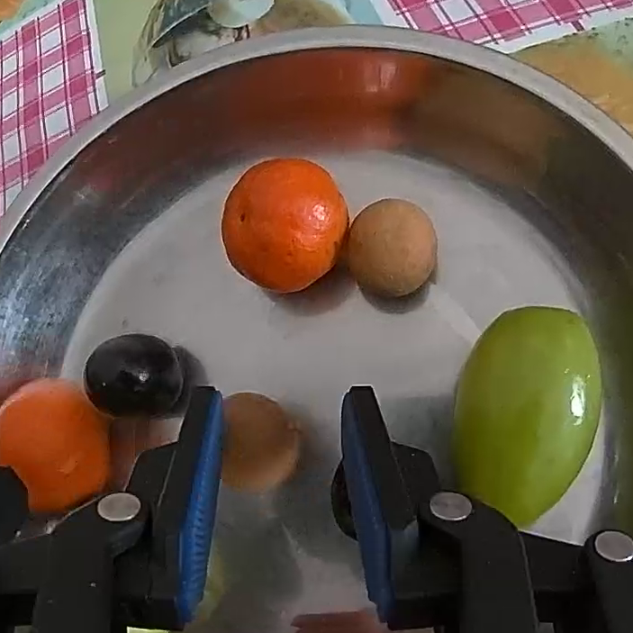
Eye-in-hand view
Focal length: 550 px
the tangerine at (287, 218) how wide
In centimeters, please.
3.4 centimeters
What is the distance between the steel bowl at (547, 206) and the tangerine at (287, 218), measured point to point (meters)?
0.075 meters
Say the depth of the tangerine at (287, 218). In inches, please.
5.6 inches
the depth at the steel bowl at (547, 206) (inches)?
5.7 inches
